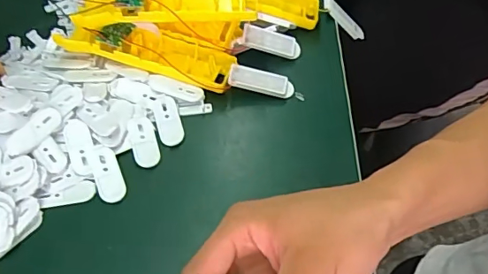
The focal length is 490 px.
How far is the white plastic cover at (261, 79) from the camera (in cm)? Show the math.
Endpoints: (229, 74), (294, 90)
Physical span ≈ 6.0 cm
Span in pixels = sqrt((294 - 229)^2 + (90 - 74)^2) = 67 px
Distance = focal length * physical span / span in pixels = 490 * 6.0 / 67 = 43.9 cm
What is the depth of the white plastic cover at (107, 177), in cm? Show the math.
Endpoints: (98, 145), (115, 202)
Physical span ≈ 4.6 cm
Span in pixels = sqrt((115 - 98)^2 + (202 - 145)^2) = 59 px
Distance = focal length * physical span / span in pixels = 490 * 4.6 / 59 = 38.2 cm
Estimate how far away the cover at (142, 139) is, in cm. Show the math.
Endpoints: (137, 117), (150, 168)
Physical span ≈ 4.3 cm
Span in pixels = sqrt((150 - 137)^2 + (168 - 117)^2) = 53 px
Distance = focal length * physical span / span in pixels = 490 * 4.3 / 53 = 39.8 cm
